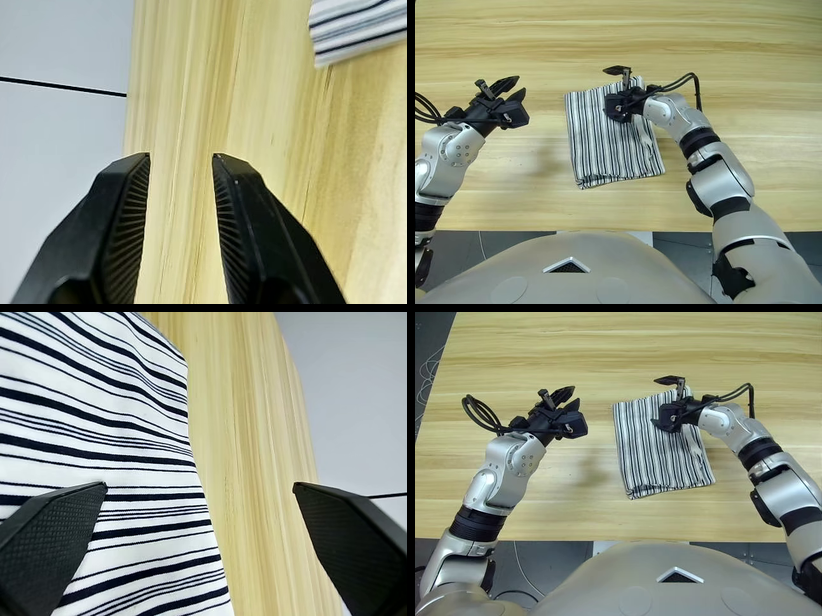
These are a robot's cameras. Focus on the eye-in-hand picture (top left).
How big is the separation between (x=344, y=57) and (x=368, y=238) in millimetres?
106

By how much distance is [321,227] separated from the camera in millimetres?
172

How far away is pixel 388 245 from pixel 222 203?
0.356 ft

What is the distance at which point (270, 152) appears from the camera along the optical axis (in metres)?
0.22

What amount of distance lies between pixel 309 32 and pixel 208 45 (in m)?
0.17

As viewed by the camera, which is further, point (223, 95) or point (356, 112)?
point (223, 95)

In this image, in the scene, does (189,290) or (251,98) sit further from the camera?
(189,290)

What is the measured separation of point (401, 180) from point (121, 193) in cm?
13.5

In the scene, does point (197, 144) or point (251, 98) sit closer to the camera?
point (251, 98)

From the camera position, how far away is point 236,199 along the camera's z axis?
0.07 metres

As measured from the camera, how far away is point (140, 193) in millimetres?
80

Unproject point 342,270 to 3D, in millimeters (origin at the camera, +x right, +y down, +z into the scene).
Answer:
(81, 69, 157)

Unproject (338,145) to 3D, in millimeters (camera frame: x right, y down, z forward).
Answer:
(83, -4, 164)

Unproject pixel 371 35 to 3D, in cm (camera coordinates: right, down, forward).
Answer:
(9.3, -6.5, 14.8)

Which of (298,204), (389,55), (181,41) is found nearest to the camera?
(389,55)

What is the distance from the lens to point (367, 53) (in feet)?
0.49

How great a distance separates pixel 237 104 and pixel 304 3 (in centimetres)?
10.3

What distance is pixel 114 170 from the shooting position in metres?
0.07

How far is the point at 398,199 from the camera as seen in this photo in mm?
133

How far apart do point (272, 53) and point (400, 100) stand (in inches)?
4.43

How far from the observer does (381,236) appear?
0.456 ft

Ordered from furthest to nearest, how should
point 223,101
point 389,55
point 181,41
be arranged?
1. point 181,41
2. point 223,101
3. point 389,55

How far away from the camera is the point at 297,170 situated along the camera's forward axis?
193mm
